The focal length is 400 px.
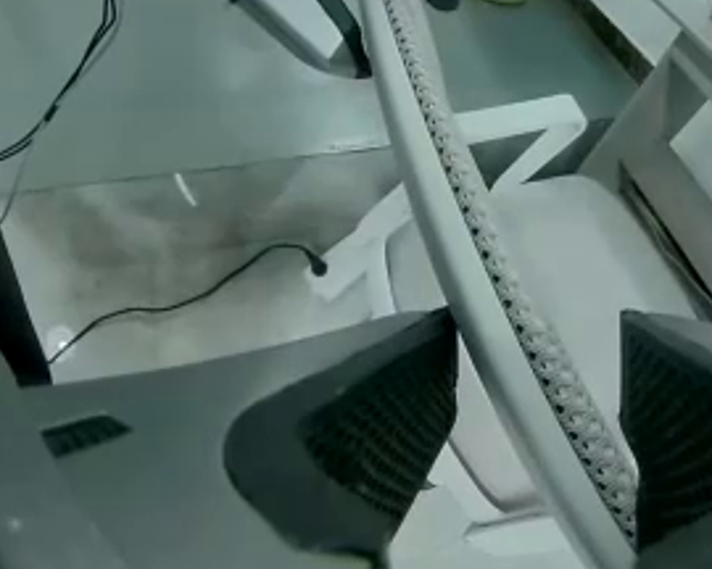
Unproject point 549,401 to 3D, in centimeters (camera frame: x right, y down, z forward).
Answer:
(3.8, 2.8, 8.3)

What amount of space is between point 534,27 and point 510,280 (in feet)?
4.32

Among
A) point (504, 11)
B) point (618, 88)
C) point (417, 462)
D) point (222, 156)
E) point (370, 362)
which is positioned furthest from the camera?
point (504, 11)

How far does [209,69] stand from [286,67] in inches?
6.92

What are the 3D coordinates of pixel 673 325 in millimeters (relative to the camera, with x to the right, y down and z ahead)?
(68, 15, 74)

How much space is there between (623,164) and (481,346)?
3.310 feet

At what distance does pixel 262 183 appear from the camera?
2.718 ft

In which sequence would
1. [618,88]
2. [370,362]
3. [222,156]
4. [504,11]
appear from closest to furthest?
[370,362] < [222,156] < [618,88] < [504,11]

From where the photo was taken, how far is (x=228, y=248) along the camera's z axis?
99.5cm

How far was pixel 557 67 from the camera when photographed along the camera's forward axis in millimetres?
938

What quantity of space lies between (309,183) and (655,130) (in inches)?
33.46

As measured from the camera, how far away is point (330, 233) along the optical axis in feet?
3.40

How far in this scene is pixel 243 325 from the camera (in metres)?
0.94

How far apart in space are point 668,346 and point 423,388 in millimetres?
55

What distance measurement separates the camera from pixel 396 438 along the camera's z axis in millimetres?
94

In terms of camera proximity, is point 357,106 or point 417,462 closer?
point 417,462

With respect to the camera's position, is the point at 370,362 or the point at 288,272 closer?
the point at 370,362

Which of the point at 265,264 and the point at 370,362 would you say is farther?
the point at 265,264

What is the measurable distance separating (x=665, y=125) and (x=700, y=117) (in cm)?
13.6

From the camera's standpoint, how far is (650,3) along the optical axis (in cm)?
76.0

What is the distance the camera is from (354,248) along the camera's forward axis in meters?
0.98

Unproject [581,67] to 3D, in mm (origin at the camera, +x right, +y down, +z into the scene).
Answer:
(652, -640, 943)

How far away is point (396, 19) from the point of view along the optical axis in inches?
4.73
